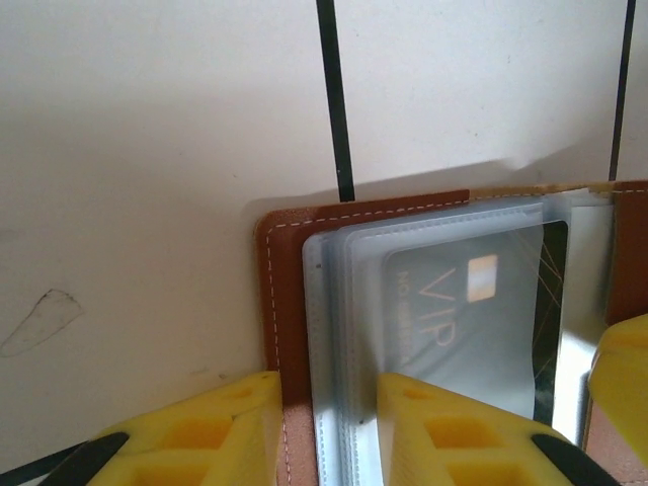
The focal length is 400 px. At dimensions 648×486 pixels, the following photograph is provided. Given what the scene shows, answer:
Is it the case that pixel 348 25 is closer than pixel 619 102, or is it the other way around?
pixel 348 25

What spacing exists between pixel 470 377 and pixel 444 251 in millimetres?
38

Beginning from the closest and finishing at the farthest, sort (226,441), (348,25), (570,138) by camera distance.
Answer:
(226,441), (348,25), (570,138)

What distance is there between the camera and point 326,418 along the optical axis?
0.313 feet

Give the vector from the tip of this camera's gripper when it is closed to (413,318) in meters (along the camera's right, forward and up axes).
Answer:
(0.020, 0.001, 0.017)

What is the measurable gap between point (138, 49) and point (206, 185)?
2.6 cm

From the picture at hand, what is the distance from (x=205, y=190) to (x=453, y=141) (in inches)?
2.47

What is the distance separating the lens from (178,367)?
86mm

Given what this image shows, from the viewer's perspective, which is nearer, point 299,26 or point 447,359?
point 299,26

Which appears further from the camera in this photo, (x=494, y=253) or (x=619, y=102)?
(x=619, y=102)

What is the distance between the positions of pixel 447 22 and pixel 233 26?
5.1 cm

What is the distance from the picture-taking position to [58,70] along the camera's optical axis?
6.5 centimetres

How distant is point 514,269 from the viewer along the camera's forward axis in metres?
0.104

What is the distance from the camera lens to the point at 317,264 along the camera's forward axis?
0.275ft

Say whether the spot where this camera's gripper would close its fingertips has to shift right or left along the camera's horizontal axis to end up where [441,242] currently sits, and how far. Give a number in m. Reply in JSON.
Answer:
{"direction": "right", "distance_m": 0.026}

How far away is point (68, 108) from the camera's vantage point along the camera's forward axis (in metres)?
0.067

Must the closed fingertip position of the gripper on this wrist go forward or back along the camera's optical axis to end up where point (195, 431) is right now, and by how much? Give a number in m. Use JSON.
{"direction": "back", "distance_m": 0.022}

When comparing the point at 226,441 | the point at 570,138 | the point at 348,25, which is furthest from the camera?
the point at 570,138

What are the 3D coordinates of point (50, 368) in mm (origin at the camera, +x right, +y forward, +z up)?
(-52, 75, -23)

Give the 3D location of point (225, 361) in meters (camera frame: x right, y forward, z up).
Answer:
(-0.022, 0.090, -0.026)

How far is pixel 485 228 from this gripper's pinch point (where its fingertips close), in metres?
0.054

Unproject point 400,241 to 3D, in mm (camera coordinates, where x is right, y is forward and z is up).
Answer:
(17, 86, 1)

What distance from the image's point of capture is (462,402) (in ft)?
0.241

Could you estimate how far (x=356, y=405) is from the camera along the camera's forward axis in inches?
3.68

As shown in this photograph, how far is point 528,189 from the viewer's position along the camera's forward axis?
0.376ft

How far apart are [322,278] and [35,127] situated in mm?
58

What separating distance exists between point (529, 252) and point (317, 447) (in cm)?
7.3
